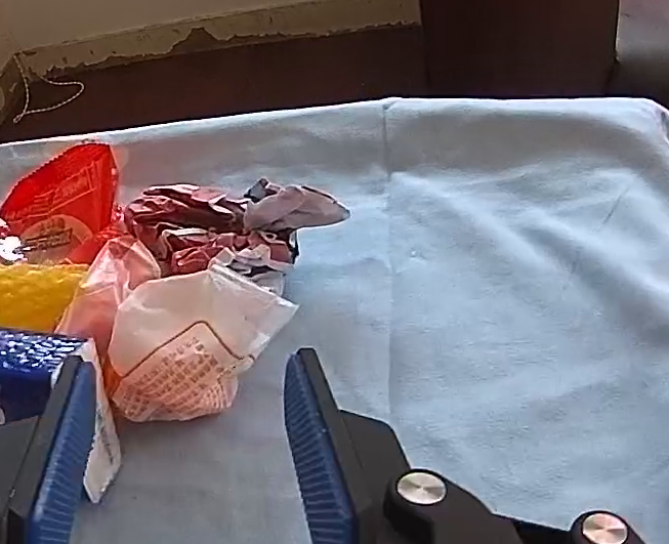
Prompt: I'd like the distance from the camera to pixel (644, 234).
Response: 22.6 centimeters

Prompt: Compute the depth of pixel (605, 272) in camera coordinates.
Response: 22.1 centimeters

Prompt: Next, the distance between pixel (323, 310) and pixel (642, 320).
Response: 11.8 centimeters

